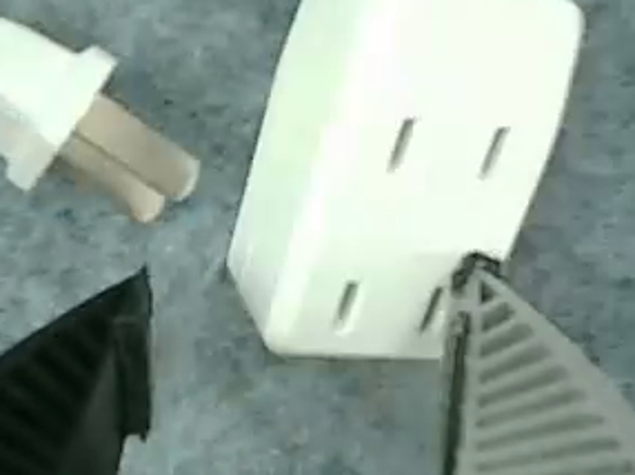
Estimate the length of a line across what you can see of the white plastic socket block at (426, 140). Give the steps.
Real span: about 3.4 cm
Endpoints: (271, 89), (538, 178)
Apparent span = sqrt((538 - 271)^2 + (178 - 89)^2) = 281 px
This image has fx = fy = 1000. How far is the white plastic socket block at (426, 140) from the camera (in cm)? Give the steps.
Distance = focal length * real span / apparent span = 1000 * 3.4 / 281 = 12.1 cm
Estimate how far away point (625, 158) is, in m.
0.13
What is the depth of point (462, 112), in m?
0.11
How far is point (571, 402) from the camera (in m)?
0.10
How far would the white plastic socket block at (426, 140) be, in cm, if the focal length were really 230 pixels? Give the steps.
Distance = focal length * real span / apparent span = 230 * 3.4 / 281 = 2.8 cm
